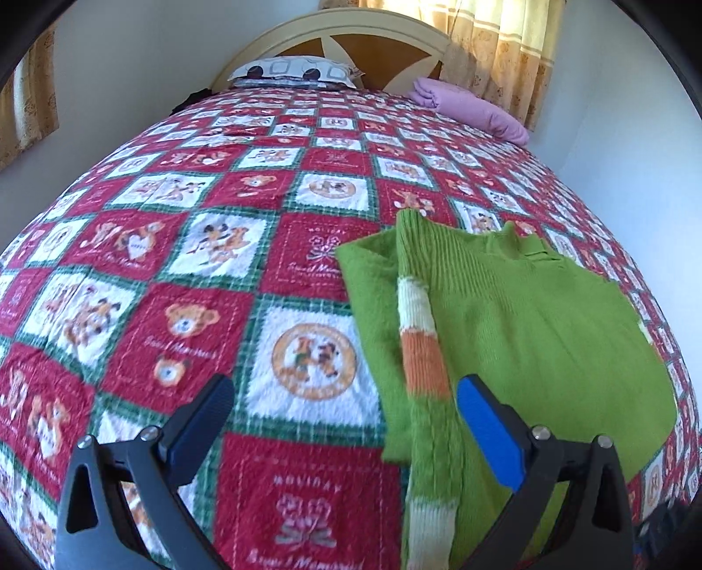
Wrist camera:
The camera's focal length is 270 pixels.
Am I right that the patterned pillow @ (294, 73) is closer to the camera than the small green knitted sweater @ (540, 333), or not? no
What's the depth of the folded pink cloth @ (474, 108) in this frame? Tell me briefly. Somewhere near 83.8 cm.
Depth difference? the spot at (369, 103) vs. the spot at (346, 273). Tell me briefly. 58.6 cm more distance.
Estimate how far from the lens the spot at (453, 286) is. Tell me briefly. Around 17.9 cm.
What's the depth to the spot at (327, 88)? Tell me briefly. Estimated at 89.7 cm.
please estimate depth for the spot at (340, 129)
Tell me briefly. 47.3 cm.
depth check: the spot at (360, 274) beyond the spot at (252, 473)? yes
